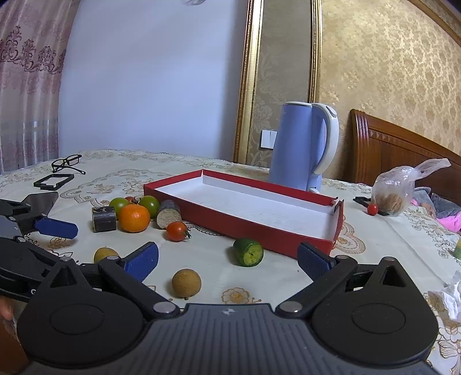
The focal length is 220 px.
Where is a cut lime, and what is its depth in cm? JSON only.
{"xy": [248, 251], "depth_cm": 22.8}
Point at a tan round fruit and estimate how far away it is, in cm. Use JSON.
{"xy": [186, 281], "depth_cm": 17.3}
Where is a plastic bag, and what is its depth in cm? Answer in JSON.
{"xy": [392, 190], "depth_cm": 38.9}
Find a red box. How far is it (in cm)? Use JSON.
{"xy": [279, 216], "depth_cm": 37.2}
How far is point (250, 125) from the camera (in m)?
1.027
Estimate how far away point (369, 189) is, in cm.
67.8
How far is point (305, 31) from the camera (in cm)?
87.3
